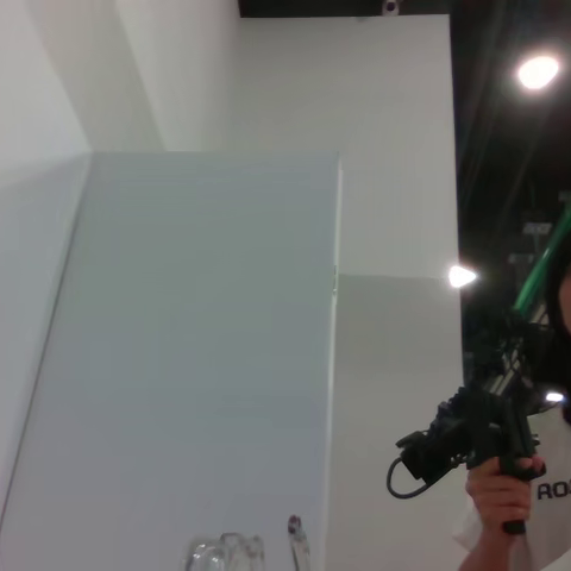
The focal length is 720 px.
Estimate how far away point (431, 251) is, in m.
2.067
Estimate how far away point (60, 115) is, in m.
1.007
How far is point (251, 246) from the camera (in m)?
1.007
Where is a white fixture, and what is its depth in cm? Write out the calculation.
Pixel: (539, 70)
Opposite edges: (527, 60), (549, 81)
Span in pixels = sqrt((549 - 527)^2 + (81 - 60)^2) = 30 px
Physical span: about 13.6 cm
Depth = focal length * physical span / span in pixels = 720 * 13.6 / 30 = 326.4 cm
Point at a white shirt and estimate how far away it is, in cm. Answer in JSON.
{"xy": [548, 538], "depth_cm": 105.1}
